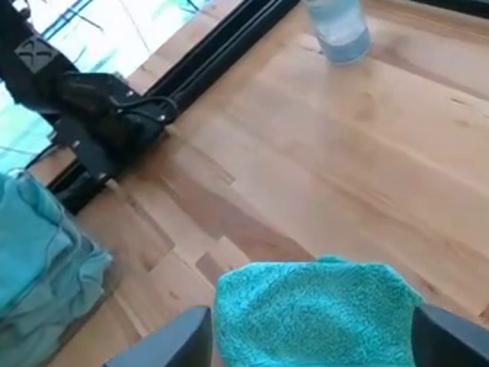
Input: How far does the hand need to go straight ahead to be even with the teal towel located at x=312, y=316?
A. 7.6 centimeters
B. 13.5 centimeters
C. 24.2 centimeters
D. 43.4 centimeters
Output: C
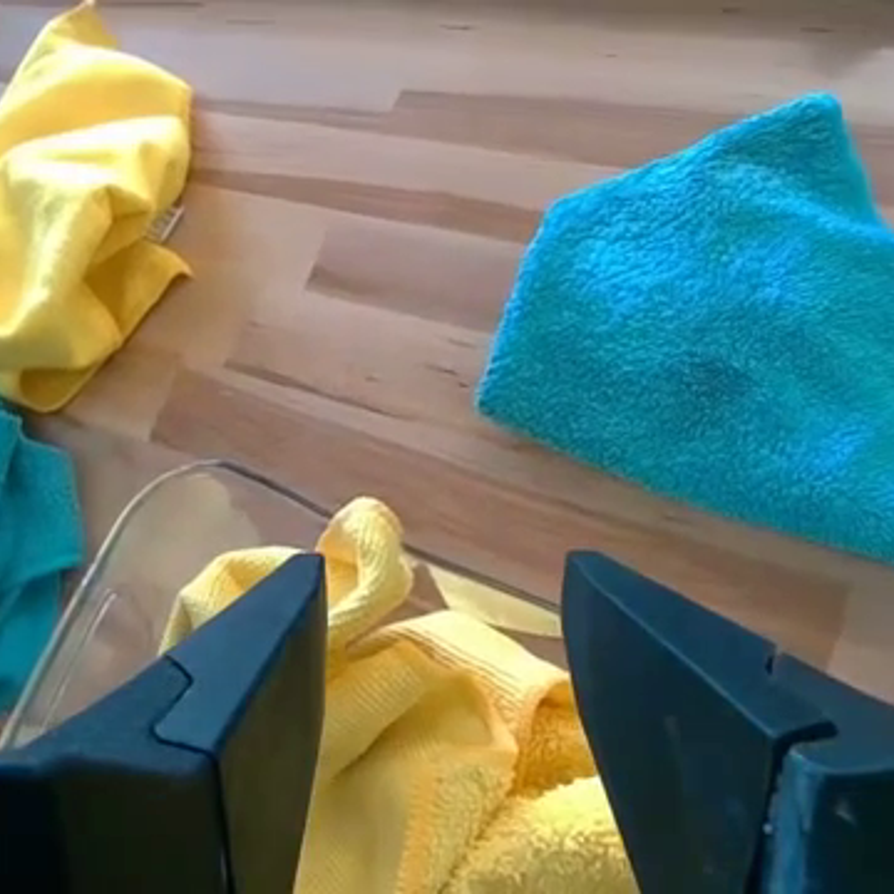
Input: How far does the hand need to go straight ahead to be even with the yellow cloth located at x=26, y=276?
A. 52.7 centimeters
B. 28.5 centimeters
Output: B
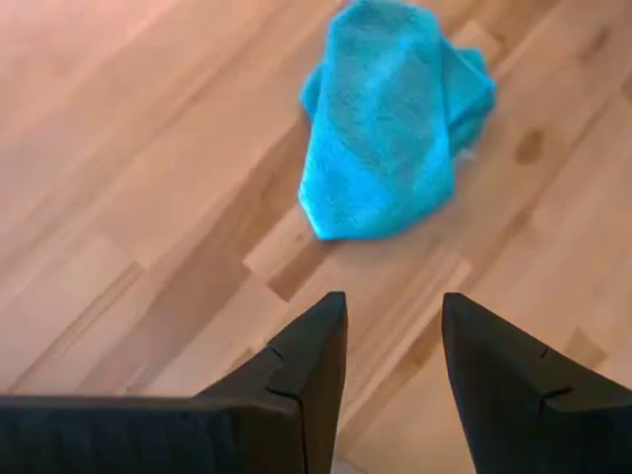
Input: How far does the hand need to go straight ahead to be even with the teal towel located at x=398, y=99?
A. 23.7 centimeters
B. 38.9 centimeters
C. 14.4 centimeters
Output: A
